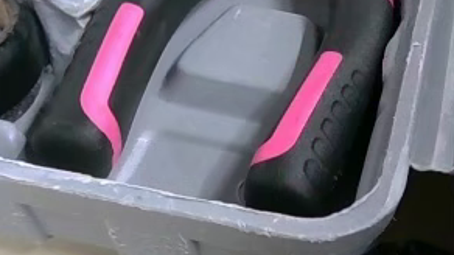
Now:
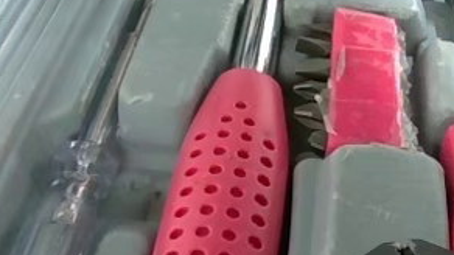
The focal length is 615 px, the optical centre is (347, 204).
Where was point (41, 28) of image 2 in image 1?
out of view
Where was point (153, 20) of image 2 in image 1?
out of view
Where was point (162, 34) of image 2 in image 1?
out of view
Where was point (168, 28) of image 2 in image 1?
out of view
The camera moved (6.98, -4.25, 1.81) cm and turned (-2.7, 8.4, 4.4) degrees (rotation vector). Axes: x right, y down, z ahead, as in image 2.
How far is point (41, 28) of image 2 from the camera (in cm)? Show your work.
Same point in image 1: out of view, so can't triangulate
Depth ≈ 12.4 cm
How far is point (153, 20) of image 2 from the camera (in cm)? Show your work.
Same point in image 1: out of view, so can't triangulate
Depth ≈ 13.4 cm
